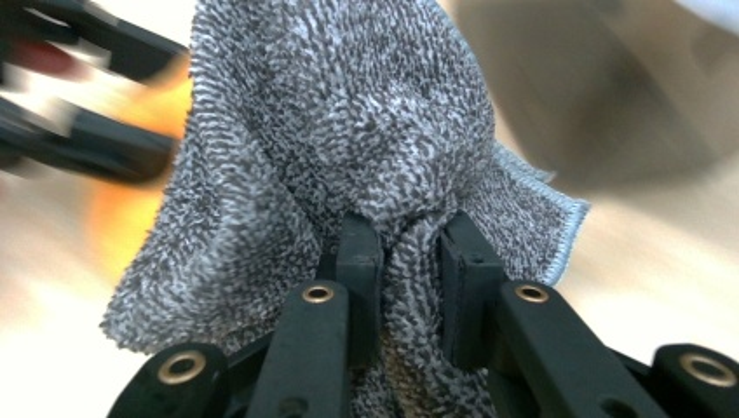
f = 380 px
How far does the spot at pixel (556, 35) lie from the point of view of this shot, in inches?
Estimated at 11.4 in.
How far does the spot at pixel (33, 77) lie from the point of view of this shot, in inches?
Estimated at 9.9 in.
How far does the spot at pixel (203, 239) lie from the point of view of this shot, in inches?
Estimated at 3.3 in.
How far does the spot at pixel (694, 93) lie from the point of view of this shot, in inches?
Estimated at 10.4 in.
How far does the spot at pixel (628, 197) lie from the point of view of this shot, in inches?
Estimated at 8.6 in.
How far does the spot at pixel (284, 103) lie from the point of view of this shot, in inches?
Estimated at 3.4 in.
